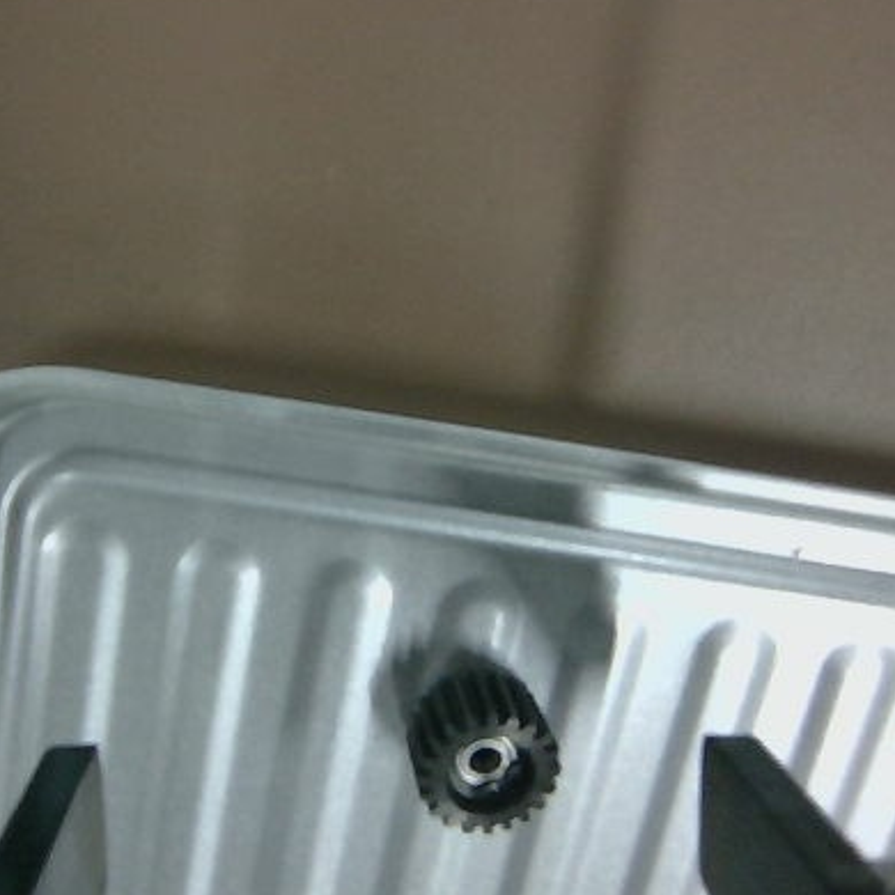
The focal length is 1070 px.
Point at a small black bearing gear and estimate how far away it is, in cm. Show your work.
Position in the image: (483, 744)
Opposite edges: (444, 678), (514, 819)
Size in pixels = sqrt((514 - 444)^2 + (819 - 678)^2) = 157 px
True size: about 2.2 cm
Depth = focal length * true size / size in pixels = 1070 * 2.2 / 157 = 15.0 cm
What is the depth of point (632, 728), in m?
0.17
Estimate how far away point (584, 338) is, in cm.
15.2
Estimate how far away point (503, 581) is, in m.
0.16
